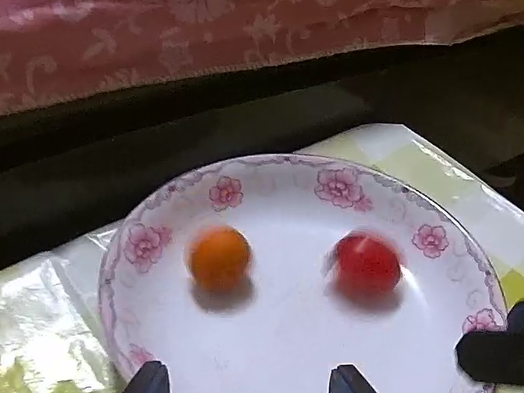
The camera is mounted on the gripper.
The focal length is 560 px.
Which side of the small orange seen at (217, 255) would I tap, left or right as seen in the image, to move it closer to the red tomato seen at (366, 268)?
left
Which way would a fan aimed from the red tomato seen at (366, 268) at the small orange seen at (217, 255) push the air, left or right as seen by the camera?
left
